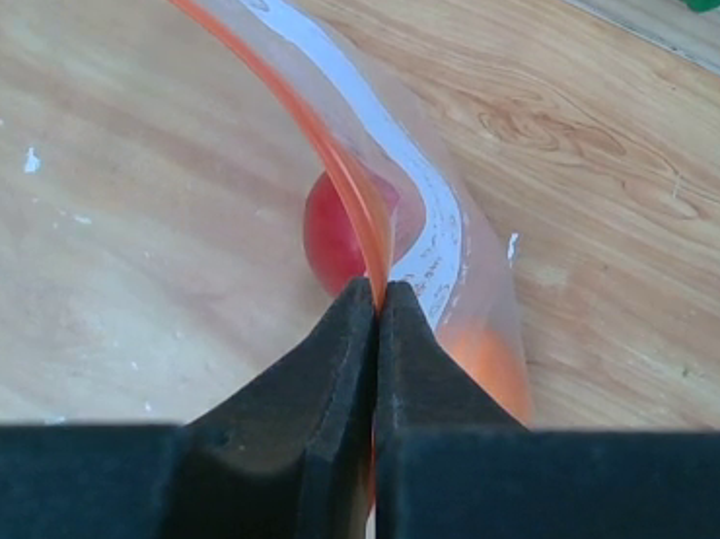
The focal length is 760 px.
distance from camera to the spot at x=218, y=417? [cm] Digits only.
Answer: 8.5
How far is it from the spot at x=382, y=20 over to the spot at x=520, y=207? [cm] Digits only.
Answer: 13.1
Estimate how far the spot at x=267, y=100 lies from the spot at x=625, y=199 in the physical scene. [cm] Digits only.
Answer: 20.1
